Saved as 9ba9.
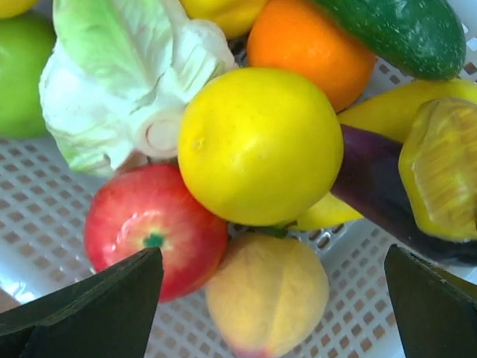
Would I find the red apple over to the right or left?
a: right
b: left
b
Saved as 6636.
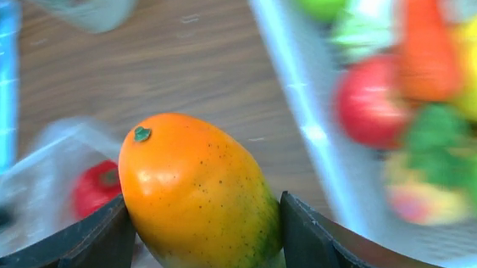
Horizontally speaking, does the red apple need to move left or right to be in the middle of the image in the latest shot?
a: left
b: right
a
